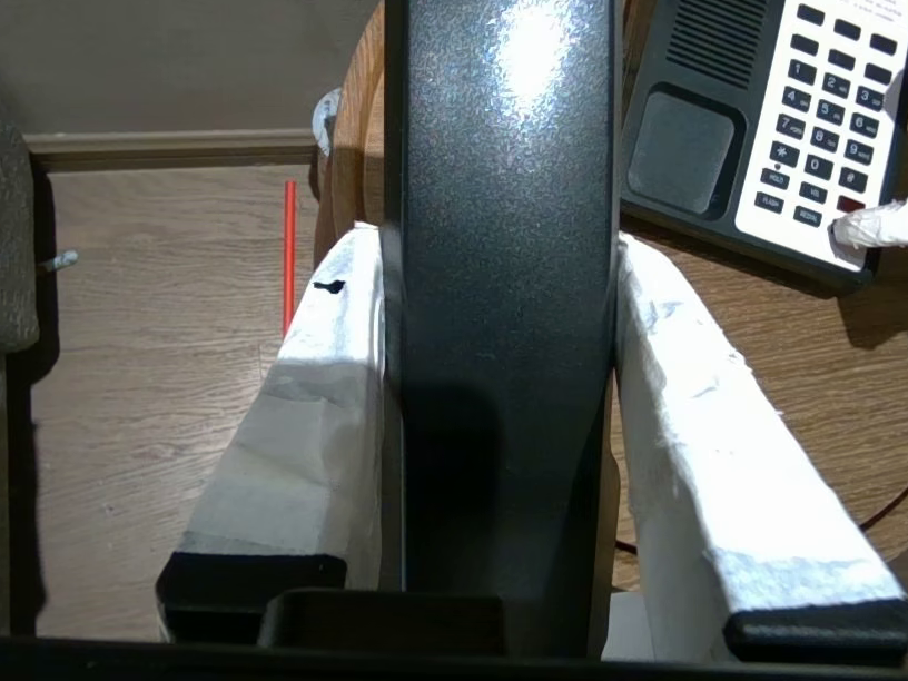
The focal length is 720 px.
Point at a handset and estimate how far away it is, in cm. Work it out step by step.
Location: (499, 215)
Edges: (403, 268), (611, 268)
Size in the image = 611 - 403 = 208 px
Physical size ~ 2.6 cm
Depth = focal length * physical size / size in the image = 720 * 2.6 / 208 = 9.0 cm
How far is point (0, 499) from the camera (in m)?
0.690
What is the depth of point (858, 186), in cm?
35.7
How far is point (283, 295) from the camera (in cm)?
95.1
